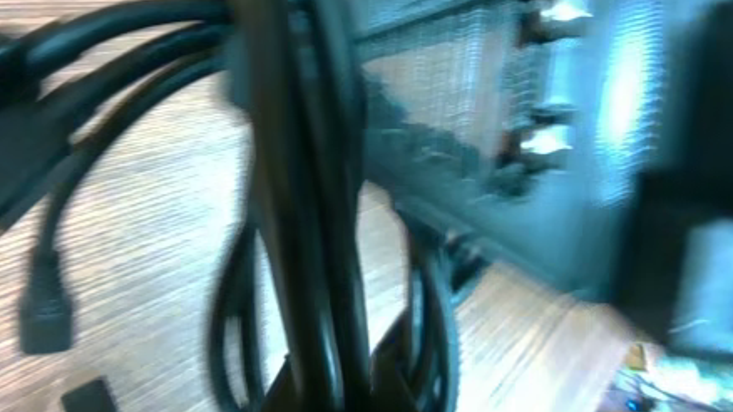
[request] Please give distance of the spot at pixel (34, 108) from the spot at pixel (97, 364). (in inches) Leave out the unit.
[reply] 8.7
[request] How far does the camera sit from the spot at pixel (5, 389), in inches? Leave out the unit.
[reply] 9.3
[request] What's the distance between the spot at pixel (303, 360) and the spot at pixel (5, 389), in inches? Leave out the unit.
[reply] 8.9
